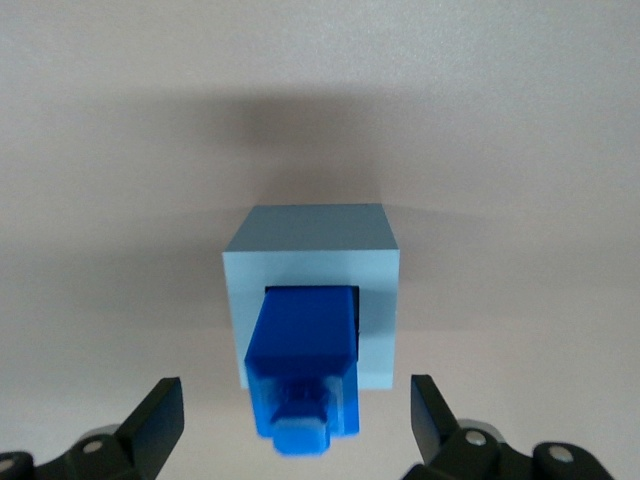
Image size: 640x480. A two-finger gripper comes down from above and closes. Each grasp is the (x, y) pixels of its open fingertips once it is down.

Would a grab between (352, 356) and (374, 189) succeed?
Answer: No

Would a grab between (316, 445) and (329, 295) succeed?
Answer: Yes

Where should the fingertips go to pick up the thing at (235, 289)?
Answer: [[235, 420], [401, 356]]

